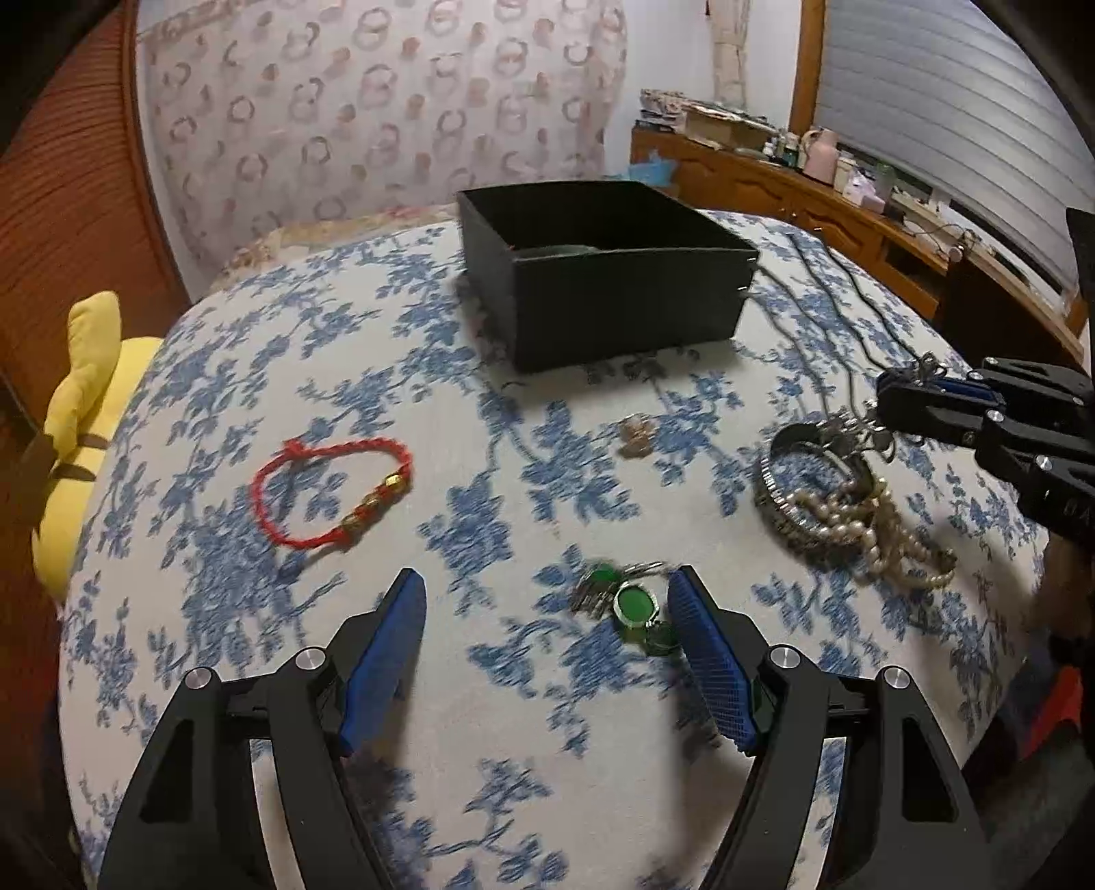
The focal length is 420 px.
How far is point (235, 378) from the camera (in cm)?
19.2
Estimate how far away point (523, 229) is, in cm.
24.5
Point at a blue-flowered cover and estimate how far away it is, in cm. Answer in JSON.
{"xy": [538, 752], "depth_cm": 9.5}
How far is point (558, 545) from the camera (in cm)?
13.6
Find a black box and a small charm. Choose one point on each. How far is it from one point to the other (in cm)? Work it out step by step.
Black box: pixel (587, 270), depth ≈ 15.4 cm
Small charm: pixel (636, 428), depth ≈ 15.8 cm
Offset in the image plane ≈ 6.6 cm
Depth offset = 15.8 - 15.4 = 0.4 cm
Straight-line distance = √(offset in the image plane² + depth offset²) = √(6.6² + 0.4²) = 6.6 cm
